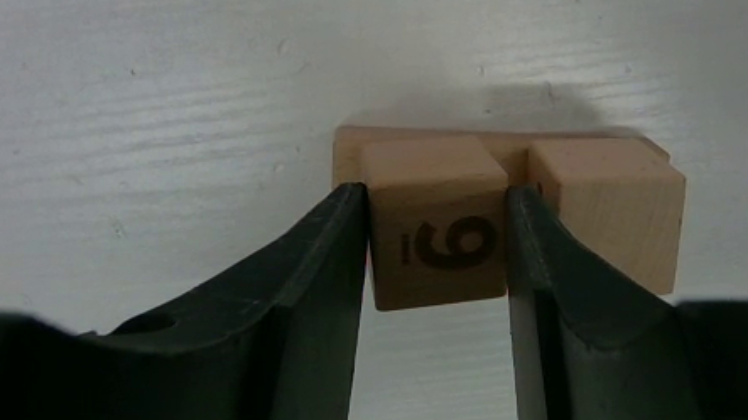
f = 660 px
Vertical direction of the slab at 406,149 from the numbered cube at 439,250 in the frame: up
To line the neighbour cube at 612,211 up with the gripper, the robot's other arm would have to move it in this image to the left.
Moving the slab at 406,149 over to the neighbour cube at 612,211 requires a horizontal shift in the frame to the right.
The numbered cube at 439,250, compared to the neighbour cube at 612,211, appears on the left side in the image.
